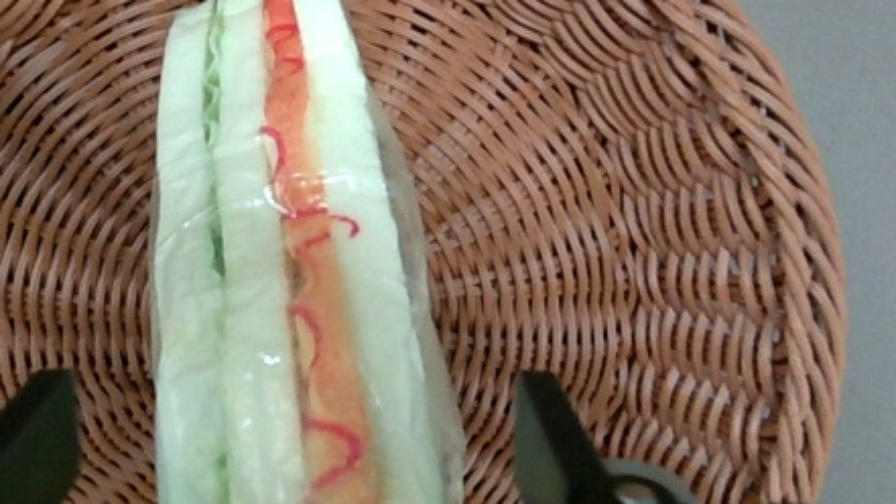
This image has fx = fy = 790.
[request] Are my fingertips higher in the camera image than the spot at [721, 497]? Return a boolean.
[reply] true
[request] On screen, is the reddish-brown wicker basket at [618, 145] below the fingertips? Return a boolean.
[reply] false
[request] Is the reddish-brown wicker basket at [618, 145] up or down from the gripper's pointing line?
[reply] up
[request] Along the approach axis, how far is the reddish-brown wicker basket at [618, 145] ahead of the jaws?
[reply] around 7.6 centimeters
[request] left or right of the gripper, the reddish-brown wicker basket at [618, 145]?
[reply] right
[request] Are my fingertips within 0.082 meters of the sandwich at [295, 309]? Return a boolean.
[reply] true
